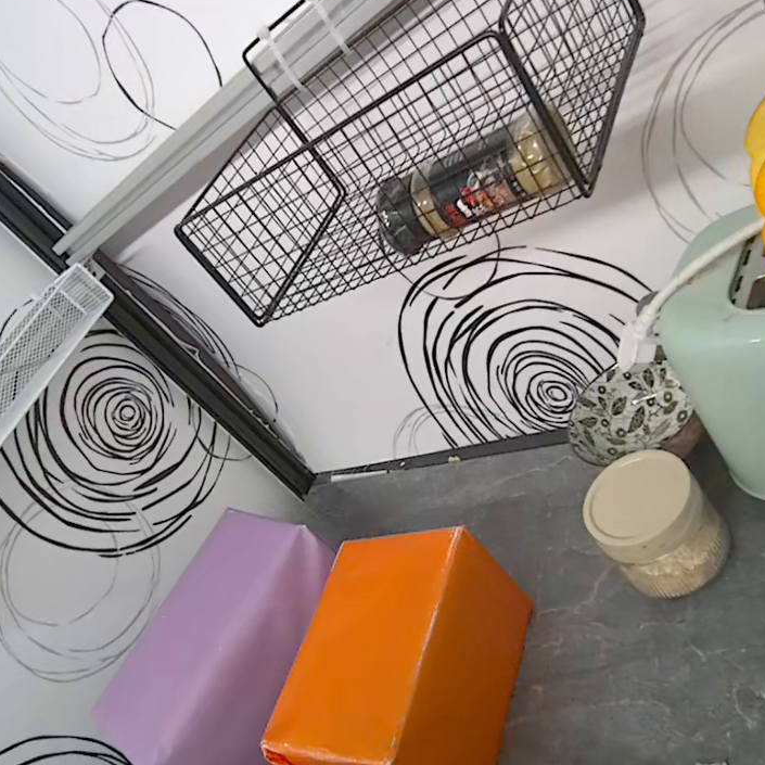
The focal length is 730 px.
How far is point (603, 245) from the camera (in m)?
0.605
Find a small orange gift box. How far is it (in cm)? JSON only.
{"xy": [385, 727], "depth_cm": 48.6}
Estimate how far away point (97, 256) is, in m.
0.851
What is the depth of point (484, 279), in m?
0.689
